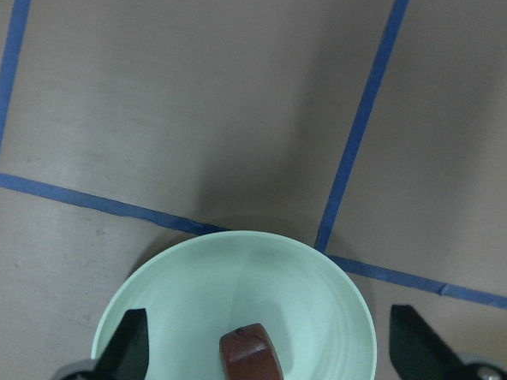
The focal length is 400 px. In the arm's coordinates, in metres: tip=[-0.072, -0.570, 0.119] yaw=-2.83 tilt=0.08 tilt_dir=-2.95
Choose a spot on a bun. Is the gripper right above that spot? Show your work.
Bun: pixel (250, 357)
Where the gripper would land: (242, 243)
Gap right in the picture ≈ 0.002 m
Gap up in the picture ≈ -0.069 m
Picture right, in the arm's axes = (cos(yaw), sin(yaw)) = (cos(-2.83), sin(-2.83)) = (-0.952, -0.307)
Picture up, in the arm's axes = (-sin(yaw), cos(yaw)) = (0.307, -0.952)
Move = gap right · picture right + gap up · picture up = 0.002 · (-0.952, -0.307) + (-0.069) · (0.307, -0.952) = (-0.023, 0.065) m
Target = tip + move = (-0.072, -0.570) + (-0.023, 0.065) = (-0.095, -0.505) m
Distance to move = √((-0.023)² + 0.065²) = 0.069 m
Lined up (within 0.02 m)? 0.069 ≥ 0.02, so no
